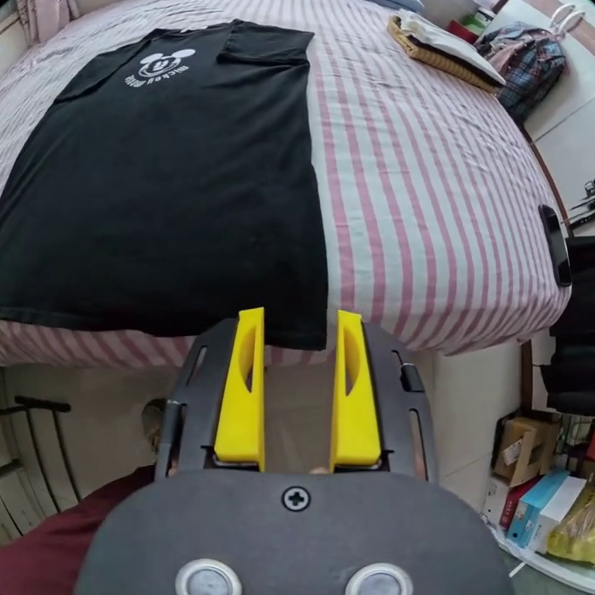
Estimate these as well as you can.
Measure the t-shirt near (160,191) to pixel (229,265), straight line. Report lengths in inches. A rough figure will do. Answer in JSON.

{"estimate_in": 6}

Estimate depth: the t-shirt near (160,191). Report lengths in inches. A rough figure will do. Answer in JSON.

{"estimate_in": 11}

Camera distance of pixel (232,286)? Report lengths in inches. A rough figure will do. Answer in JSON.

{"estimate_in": 10}

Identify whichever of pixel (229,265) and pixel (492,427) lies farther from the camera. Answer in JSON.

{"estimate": "pixel (492,427)"}

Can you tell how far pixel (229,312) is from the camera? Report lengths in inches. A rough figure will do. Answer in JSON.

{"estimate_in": 10}

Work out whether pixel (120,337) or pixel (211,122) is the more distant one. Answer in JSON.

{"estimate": "pixel (211,122)"}

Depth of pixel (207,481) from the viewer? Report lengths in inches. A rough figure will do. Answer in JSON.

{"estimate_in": 2}

